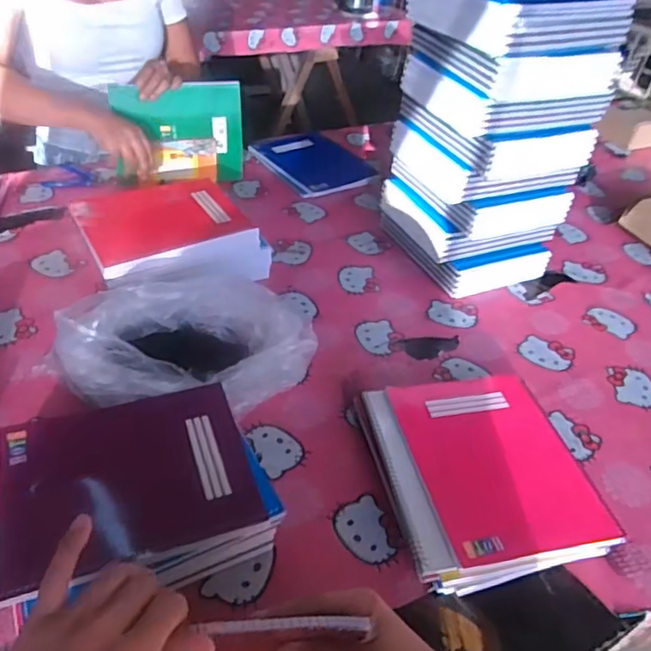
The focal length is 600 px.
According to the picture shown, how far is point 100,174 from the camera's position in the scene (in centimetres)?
128.0

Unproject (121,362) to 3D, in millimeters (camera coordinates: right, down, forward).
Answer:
(-256, 46, 750)

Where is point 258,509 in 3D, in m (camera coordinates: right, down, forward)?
(-0.069, 0.189, 0.621)

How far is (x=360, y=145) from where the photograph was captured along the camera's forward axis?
156.9 centimetres

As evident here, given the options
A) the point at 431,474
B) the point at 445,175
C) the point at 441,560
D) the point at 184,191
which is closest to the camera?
the point at 441,560

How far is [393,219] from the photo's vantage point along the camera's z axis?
3.935ft

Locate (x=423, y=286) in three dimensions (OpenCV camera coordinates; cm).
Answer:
(17.6, -7.0, 108.1)

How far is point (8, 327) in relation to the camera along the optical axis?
0.892m

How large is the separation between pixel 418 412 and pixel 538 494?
173 mm

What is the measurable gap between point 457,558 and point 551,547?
0.337 feet

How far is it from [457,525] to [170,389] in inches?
14.83

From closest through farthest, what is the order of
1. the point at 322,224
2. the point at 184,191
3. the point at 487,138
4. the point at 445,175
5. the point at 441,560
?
the point at 441,560
the point at 487,138
the point at 445,175
the point at 184,191
the point at 322,224

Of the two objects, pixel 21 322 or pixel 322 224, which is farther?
pixel 322 224

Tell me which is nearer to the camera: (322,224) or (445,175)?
(445,175)

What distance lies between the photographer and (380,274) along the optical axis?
1.094m

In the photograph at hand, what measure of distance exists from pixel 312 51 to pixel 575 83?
1973 millimetres

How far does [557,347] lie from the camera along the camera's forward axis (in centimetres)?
98.4

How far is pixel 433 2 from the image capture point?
34.22 inches

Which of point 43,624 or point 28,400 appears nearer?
point 43,624

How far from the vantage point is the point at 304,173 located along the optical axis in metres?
1.374

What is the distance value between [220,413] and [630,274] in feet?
2.946

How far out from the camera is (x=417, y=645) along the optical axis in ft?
1.402

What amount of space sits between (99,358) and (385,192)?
0.647 meters
